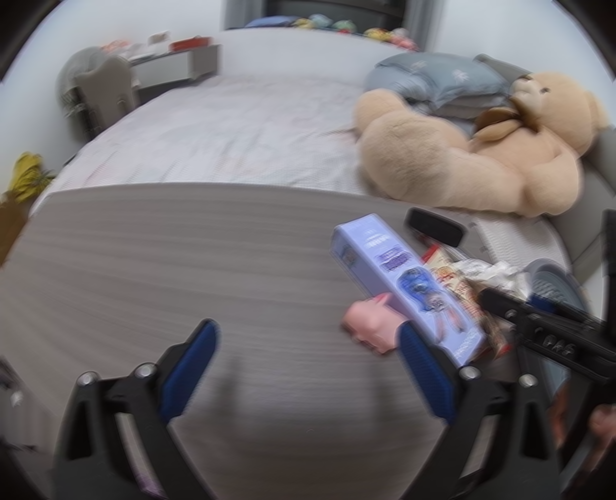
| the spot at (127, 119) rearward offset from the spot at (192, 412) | 56.7cm |
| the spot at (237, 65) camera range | 118.0cm |
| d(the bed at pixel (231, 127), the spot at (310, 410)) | 71.6cm |
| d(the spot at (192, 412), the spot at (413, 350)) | 14.3cm |
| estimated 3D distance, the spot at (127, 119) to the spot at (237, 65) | 92.9cm |
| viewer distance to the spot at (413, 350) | 9.4cm |
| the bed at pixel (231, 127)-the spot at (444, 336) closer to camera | The spot at (444, 336) |
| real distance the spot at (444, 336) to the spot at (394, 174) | 29.5cm |
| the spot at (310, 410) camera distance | 13.4cm |
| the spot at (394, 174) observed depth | 35.8cm |
